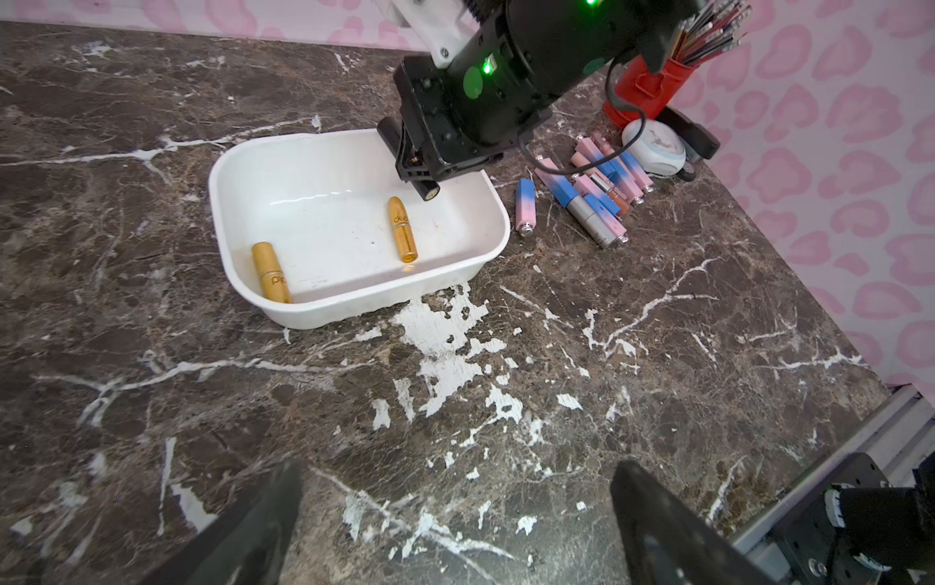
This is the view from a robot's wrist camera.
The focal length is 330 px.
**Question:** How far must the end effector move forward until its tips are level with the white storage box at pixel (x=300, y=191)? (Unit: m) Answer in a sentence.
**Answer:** In the gripper's forward direction, the gap from the tips to the white storage box at pixel (x=300, y=191) measures 0.28 m.

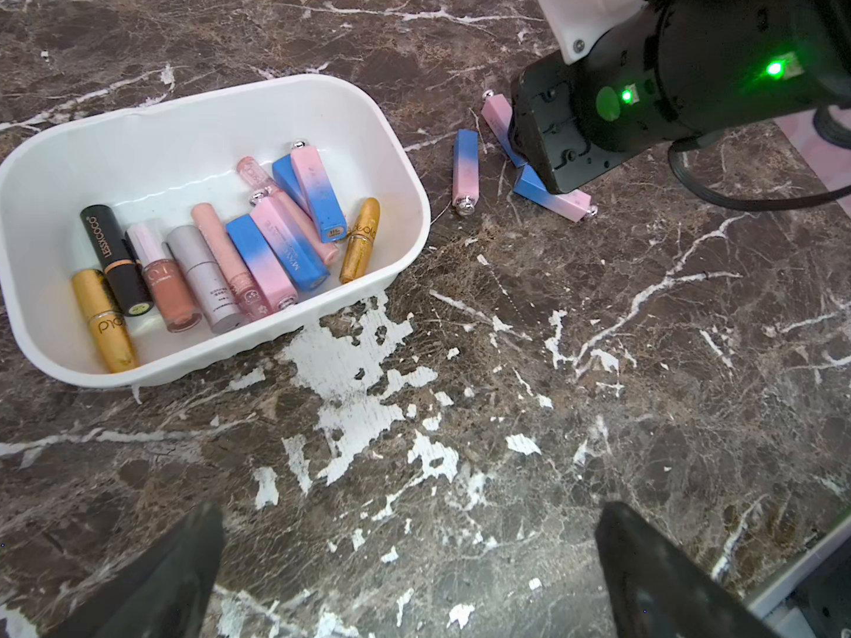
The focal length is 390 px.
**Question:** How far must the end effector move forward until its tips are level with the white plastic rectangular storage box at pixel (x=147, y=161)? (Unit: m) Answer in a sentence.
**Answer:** In the gripper's forward direction, the gap from the tips to the white plastic rectangular storage box at pixel (x=147, y=161) measures 0.23 m.

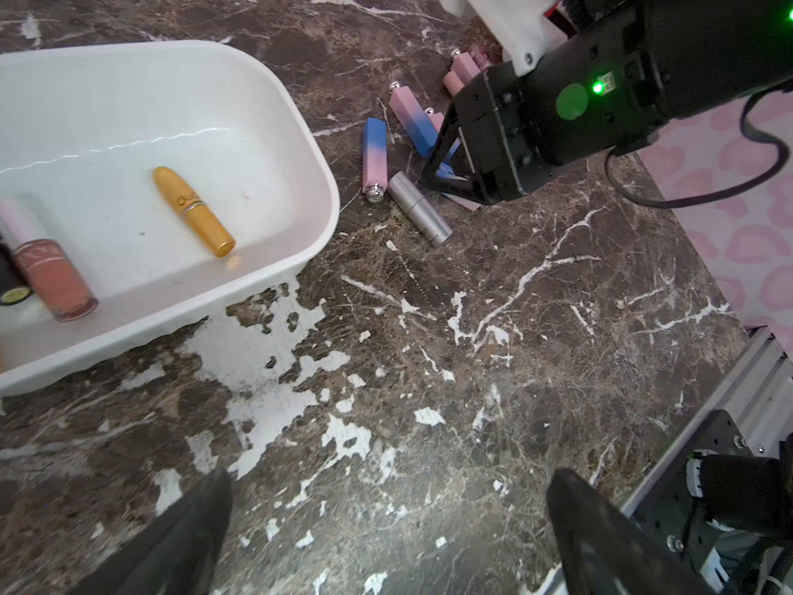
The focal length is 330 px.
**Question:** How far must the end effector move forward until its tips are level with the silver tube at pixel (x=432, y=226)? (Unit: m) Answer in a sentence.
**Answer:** In the gripper's forward direction, the gap from the tips to the silver tube at pixel (x=432, y=226) measures 0.25 m.

